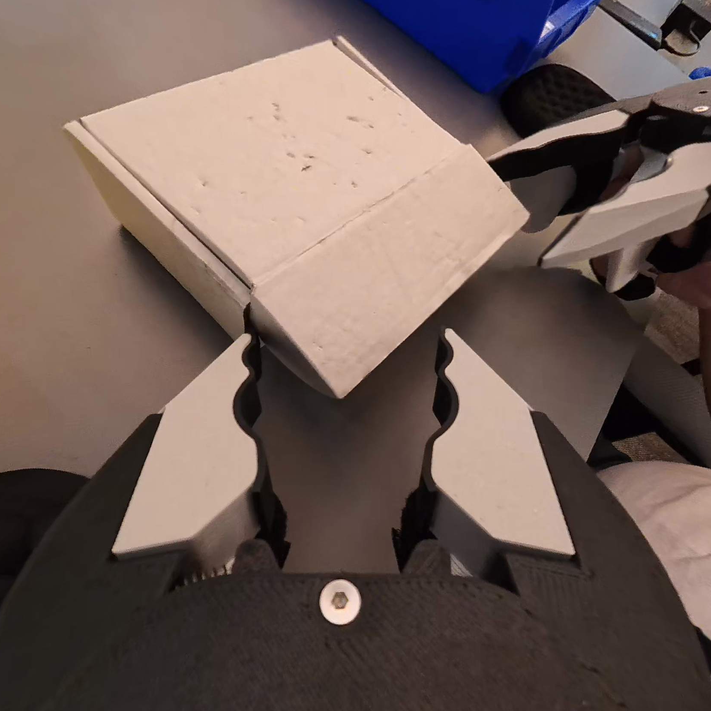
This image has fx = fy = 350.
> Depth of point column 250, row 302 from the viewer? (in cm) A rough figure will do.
That's 13 cm.
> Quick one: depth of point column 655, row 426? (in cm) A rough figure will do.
40 cm or so.
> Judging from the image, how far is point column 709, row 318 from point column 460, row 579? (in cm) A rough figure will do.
Approximately 35 cm.
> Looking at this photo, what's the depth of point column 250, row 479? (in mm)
72 mm, roughly.
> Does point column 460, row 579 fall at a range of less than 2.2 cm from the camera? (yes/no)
No.
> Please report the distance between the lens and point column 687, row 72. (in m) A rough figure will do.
The depth is 0.56 m.
